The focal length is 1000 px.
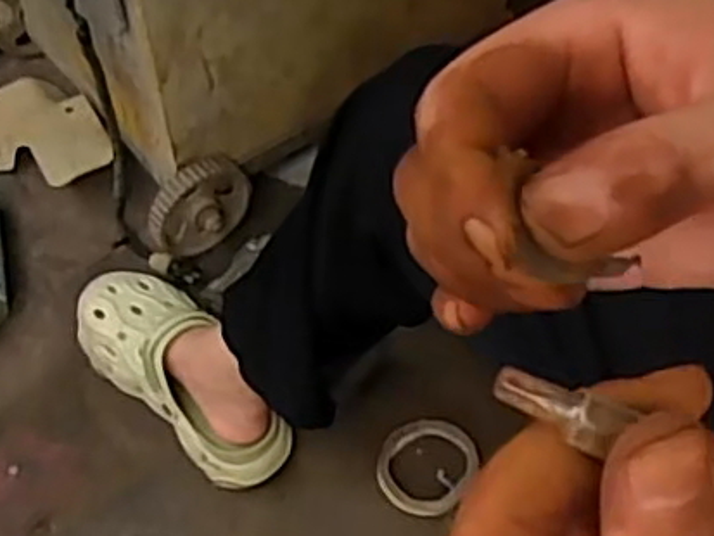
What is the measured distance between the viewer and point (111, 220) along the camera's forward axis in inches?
44.04

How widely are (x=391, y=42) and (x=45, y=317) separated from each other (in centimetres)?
48.0

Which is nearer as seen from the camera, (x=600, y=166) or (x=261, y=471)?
(x=600, y=166)

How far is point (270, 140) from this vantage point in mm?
1082

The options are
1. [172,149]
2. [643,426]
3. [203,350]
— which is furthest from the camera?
[172,149]

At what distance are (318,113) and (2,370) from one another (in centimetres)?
43.5

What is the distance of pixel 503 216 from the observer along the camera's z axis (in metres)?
0.179

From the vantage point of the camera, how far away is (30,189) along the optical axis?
3.755 feet

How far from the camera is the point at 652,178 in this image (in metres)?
0.180

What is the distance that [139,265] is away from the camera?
1068 mm

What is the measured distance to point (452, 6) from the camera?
1.129 m

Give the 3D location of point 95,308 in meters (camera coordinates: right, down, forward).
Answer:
(-0.260, 0.041, 0.991)

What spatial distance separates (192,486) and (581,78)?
2.659 feet

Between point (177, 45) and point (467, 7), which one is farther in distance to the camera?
point (467, 7)

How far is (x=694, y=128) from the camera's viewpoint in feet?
0.608

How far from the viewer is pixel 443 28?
1138mm

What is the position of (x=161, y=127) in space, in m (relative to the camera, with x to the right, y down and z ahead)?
(-0.195, -0.141, 0.993)

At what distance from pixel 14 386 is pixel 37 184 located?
9.89 inches

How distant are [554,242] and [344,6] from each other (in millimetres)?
891

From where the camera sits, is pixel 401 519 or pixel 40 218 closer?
pixel 401 519

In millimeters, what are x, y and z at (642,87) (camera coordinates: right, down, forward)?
(60, -38, 214)

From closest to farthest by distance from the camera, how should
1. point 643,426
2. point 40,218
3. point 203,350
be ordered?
point 643,426 < point 203,350 < point 40,218

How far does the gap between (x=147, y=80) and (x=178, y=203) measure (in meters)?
0.135
